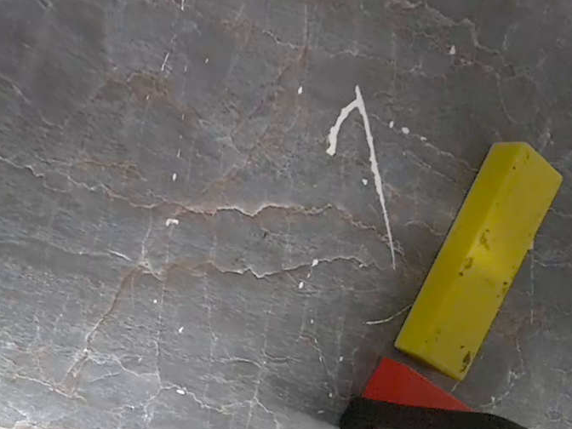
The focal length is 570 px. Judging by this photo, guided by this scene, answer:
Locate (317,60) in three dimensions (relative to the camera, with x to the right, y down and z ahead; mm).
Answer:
(8, -50, 225)

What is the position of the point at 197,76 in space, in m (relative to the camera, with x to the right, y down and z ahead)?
(-0.031, -0.043, 0.198)

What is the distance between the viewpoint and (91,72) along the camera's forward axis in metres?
0.18

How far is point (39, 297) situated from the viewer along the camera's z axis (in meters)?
0.17

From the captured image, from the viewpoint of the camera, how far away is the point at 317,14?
224 millimetres

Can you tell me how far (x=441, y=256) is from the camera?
264 millimetres

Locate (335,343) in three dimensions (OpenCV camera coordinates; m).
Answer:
(0.018, 0.049, 0.240)

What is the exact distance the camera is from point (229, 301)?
0.21 m

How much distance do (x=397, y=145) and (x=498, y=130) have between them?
2.03 inches

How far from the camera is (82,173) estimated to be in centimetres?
17.7

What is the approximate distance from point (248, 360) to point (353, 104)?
97 mm

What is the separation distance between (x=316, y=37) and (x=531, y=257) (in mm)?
144

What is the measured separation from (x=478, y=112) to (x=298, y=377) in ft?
0.41

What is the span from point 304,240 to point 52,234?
96 mm

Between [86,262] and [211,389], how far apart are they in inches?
2.65

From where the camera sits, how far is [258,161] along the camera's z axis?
214 millimetres

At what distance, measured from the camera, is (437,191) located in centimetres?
26.3

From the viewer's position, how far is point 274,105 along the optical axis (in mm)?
216
